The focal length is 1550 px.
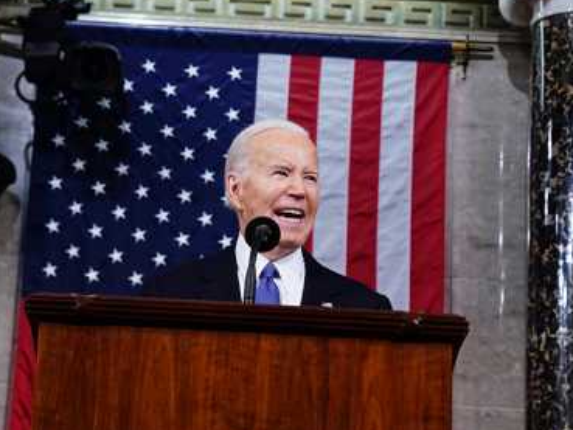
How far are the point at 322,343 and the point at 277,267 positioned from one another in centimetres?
256

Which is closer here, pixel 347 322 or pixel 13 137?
pixel 347 322

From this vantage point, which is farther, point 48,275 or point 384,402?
point 48,275

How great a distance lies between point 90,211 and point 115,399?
590 cm

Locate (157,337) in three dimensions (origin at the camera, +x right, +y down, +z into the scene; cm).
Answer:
(-31, 29, 371)

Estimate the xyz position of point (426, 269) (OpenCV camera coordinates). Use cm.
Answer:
(86, 33, 948)

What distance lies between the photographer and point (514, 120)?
9.95 meters

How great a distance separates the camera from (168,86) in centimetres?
974

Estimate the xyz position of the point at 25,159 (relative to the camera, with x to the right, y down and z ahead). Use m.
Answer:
(-1.64, -0.35, 9.72)

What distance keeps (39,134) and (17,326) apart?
47.4 inches

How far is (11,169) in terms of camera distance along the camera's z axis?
30.9 ft

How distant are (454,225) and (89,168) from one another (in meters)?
2.31

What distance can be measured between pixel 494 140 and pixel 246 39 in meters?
1.71

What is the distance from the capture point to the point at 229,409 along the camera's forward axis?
3.66 meters

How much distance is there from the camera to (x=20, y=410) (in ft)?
30.0

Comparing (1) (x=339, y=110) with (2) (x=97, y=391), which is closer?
(2) (x=97, y=391)

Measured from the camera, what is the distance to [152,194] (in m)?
9.55

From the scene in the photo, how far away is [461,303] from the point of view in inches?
377

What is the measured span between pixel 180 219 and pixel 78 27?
1411 mm

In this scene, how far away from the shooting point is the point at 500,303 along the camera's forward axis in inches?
379

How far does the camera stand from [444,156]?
31.9 feet
